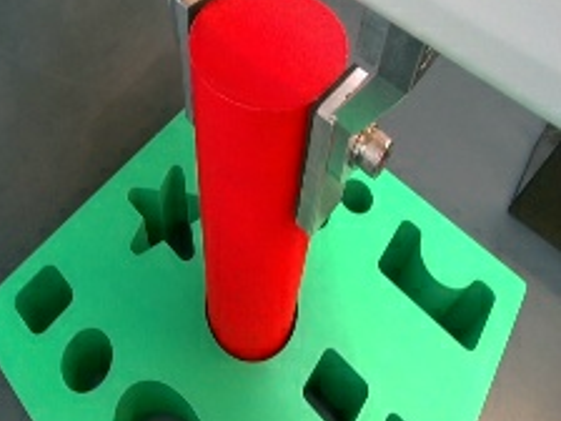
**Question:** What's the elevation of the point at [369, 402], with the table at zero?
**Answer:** 4.7 centimetres.

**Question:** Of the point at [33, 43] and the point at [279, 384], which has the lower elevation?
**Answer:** The point at [279, 384].

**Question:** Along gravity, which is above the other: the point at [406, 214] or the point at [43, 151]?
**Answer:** The point at [406, 214].

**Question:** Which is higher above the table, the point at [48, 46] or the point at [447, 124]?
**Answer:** The point at [48, 46].

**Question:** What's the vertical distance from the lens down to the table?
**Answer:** 25.0 centimetres.

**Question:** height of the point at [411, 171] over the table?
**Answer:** 0.0 centimetres.

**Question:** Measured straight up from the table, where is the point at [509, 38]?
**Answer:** 21.4 centimetres.

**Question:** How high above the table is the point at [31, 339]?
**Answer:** 4.8 centimetres.

